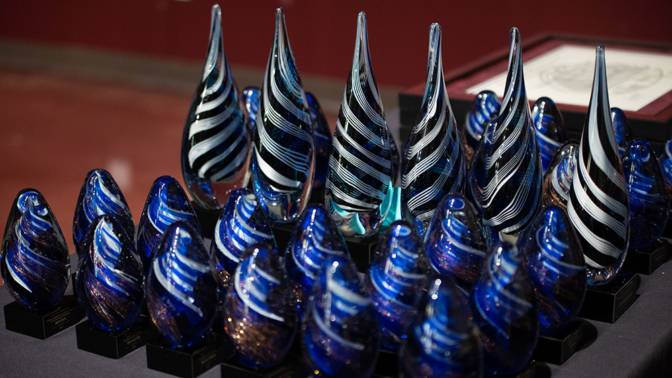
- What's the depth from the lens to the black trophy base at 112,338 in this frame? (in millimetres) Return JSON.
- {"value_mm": 1292}
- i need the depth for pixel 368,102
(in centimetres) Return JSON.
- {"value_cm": 143.4}
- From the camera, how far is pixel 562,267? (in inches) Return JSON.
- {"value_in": 48.4}
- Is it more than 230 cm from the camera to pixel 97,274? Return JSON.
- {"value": false}
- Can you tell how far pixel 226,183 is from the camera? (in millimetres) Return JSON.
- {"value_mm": 1597}
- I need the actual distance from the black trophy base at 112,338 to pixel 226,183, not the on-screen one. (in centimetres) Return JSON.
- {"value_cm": 35.8}
